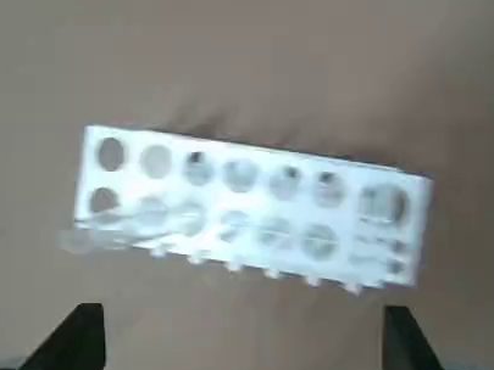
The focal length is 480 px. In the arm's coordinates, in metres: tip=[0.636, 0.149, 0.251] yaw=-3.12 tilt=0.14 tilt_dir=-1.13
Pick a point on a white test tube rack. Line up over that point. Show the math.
White test tube rack: at (251, 207)
Where the gripper would land: (276, 237)
Offset right in the picture ≈ -0.016 m
Offset up in the picture ≈ 0.019 m
Picture right, in the arm's axes = (cos(yaw), sin(yaw)) = (cos(-3.12), sin(-3.12)) = (-1.000, -0.022)
Picture up, in the arm's axes = (-sin(yaw), cos(yaw)) = (0.022, -1.000)
Move = offset right · picture right + offset up · picture up = -0.016 · (-1.000, -0.022) + 0.019 · (0.022, -1.000) = (0.016, -0.019) m
Goal = tip + move = (0.636, 0.149) + (0.016, -0.019) = (0.652, 0.130) m
Length of the move = √(0.016² + (-0.019)²) = 0.025 m
Already lined up (within 0.02 m)? 0.025 ≥ 0.02, so no
